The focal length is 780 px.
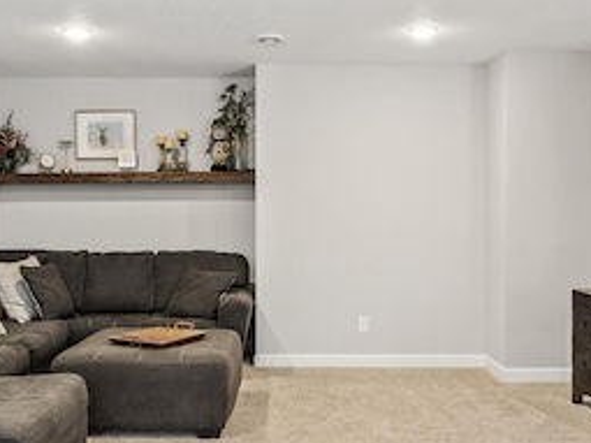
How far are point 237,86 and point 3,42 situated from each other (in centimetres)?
210

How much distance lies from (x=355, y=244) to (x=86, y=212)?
242 centimetres

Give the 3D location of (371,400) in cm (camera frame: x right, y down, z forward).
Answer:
(51, 120, 532)

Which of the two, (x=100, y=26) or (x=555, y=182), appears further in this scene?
(x=555, y=182)

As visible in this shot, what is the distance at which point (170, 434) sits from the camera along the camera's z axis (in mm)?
4504

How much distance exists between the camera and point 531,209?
19.4 feet

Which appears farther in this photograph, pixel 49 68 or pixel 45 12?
pixel 49 68

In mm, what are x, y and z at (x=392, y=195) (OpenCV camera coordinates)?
(784, -209, 6374)

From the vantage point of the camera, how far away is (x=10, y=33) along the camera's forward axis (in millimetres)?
5159

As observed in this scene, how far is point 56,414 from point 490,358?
3.85m

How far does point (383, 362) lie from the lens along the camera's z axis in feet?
21.0

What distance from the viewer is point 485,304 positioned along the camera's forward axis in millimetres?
6404

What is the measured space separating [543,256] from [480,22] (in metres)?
1.94

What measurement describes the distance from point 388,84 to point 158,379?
318cm

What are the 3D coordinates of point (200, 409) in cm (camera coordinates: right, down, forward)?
(-54, 106, 441)

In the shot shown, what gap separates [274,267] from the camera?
6346mm

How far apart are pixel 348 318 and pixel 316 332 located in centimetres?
29

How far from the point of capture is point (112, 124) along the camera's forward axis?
22.6ft

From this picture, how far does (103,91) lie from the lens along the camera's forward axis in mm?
6905

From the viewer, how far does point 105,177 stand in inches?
259
